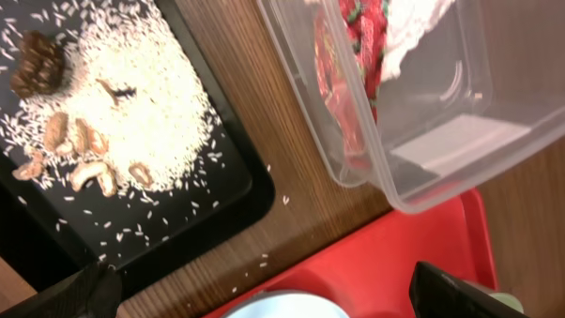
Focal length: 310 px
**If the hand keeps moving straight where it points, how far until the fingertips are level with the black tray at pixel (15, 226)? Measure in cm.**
11.6 centimetres or so.

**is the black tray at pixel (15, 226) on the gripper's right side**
No

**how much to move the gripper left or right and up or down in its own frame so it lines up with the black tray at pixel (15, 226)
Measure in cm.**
Shift 19.0 centimetres to the left and 6.8 centimetres down.

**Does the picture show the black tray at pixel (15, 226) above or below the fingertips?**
In the picture, the black tray at pixel (15, 226) is above the fingertips.

